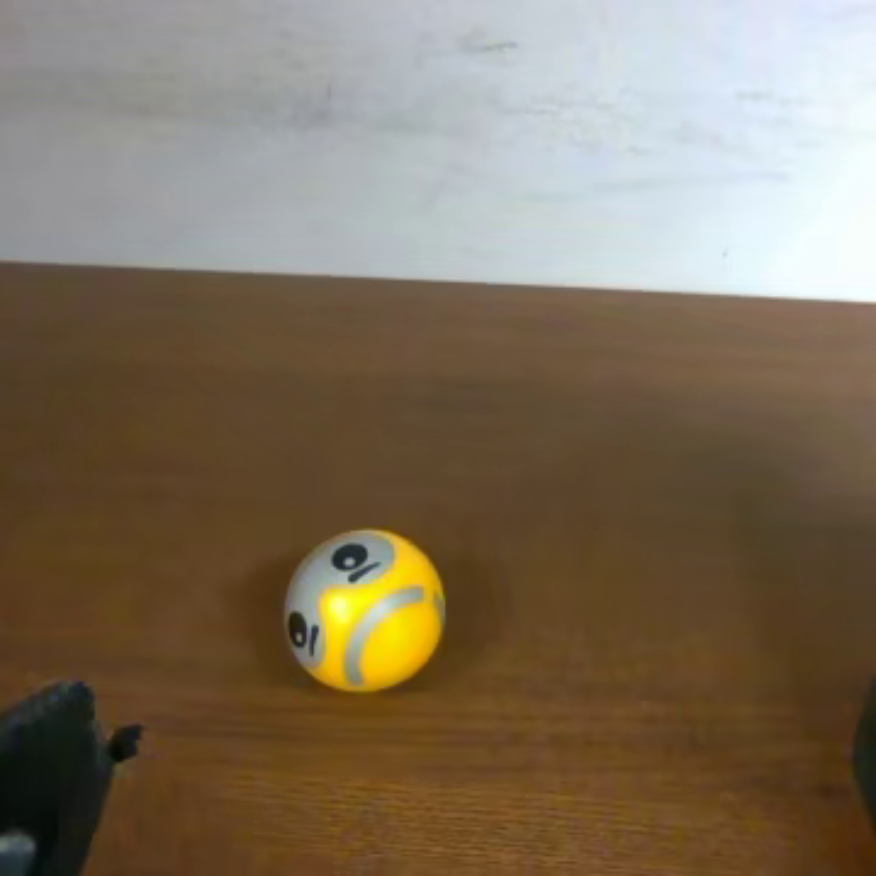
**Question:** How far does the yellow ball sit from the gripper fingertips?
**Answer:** 18.5 cm

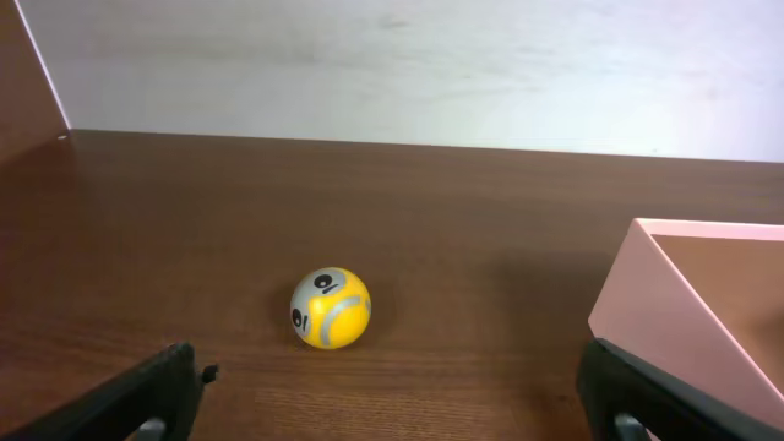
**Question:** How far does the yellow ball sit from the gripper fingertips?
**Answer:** 18.5 cm

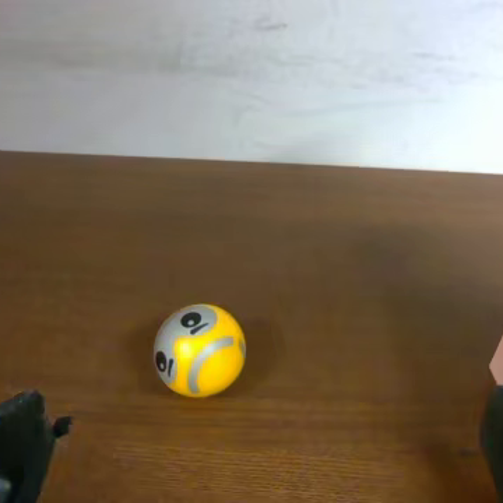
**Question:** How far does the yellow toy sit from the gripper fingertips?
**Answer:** 18.5 cm

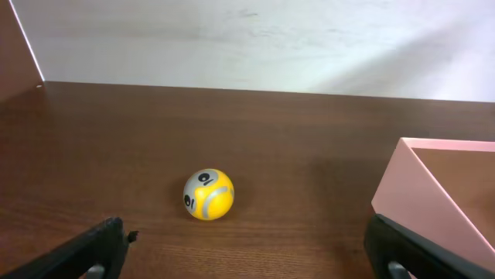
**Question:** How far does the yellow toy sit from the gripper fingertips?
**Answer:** 18.5 cm

